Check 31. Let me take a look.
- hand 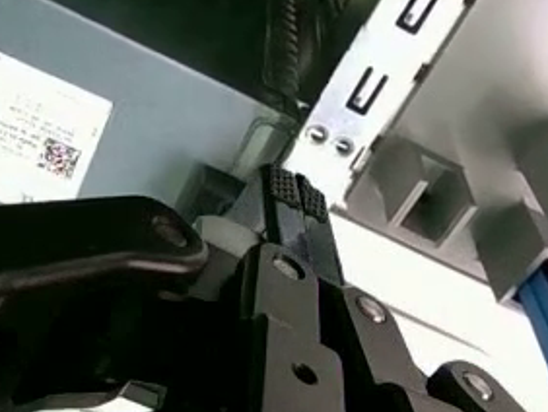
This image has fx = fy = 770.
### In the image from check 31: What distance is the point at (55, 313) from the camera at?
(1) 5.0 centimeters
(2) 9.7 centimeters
2

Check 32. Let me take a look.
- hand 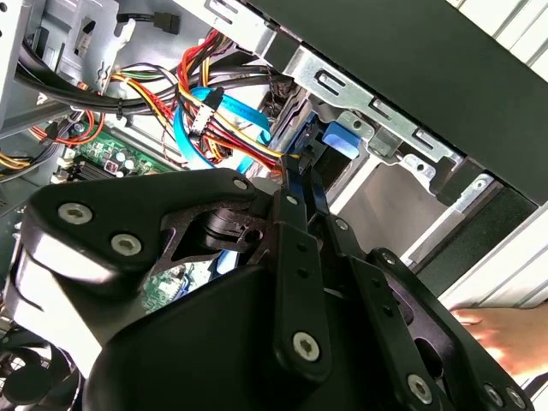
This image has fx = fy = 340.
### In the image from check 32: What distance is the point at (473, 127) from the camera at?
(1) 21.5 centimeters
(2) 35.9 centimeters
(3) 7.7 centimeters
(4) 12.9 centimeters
4

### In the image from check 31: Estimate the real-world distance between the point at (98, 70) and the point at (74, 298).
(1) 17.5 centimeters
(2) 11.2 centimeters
2

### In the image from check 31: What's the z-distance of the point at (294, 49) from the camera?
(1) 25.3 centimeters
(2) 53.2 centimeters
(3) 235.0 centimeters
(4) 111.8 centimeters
1

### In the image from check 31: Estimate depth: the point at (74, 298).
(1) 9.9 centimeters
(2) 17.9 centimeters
1

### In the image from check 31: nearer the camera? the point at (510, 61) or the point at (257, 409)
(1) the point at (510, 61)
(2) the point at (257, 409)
2

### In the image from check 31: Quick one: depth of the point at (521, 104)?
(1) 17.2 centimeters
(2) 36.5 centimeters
2

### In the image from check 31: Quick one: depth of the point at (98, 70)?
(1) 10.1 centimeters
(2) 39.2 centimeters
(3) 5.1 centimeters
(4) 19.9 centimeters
4

